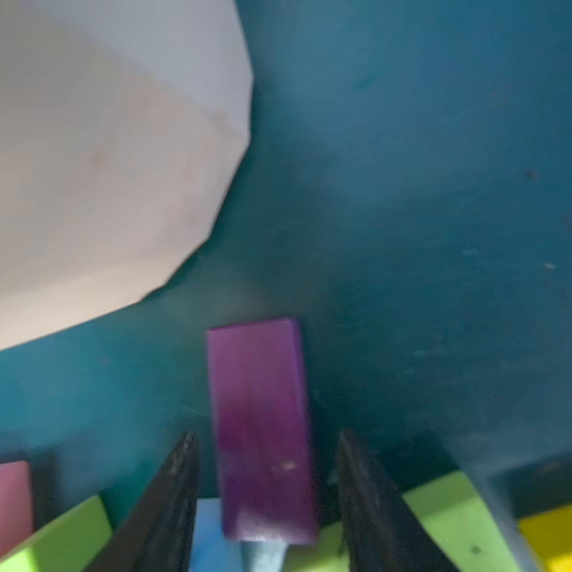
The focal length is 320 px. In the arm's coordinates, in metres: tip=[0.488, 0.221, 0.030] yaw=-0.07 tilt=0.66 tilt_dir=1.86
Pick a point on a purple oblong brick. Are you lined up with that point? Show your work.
Purple oblong brick: pixel (258, 420)
Where the gripper would land, going straight down: (263, 452)
Gap right in the image: about -0.002 m
Gap up in the image: about 0.008 m
Image right, in the arm's axes = (cos(yaw), sin(yaw)) = (cos(-0.07), sin(-0.07)) = (0.998, -0.070)
Image up, in the arm's axes = (-sin(yaw), cos(yaw)) = (0.070, 0.998)
Move = gap right * image right + gap up * image up = -0.002 * (0.998, -0.070) + 0.008 * (0.070, 0.998) = (-0.001, 0.008) m
New position = tip + move = (0.488, 0.221) + (-0.001, 0.008) = (0.487, 0.229) m
Length of the move = sqrt((-0.001)^2 + 0.008^2) = 0.008 m
Lined up (within 0.02 m)? 0.008 < 0.02, so yes
